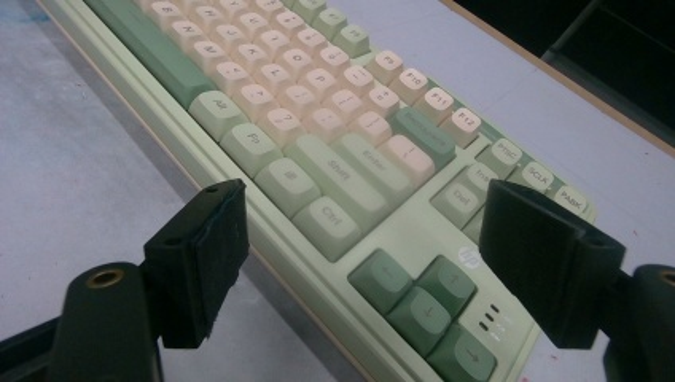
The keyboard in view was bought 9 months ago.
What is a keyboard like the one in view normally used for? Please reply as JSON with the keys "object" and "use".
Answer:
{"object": "keyboard", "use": "typing text and commands into a computer"}
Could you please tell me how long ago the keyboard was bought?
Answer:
9 months ago
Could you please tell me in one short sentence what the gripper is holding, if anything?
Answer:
The gripper doesn't appear to be holding anything.
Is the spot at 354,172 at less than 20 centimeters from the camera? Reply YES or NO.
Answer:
YES
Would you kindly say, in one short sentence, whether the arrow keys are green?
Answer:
Yes, the arrow keys are green.
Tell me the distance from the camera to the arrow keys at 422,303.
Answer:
The depth is 12.0 centimeters.
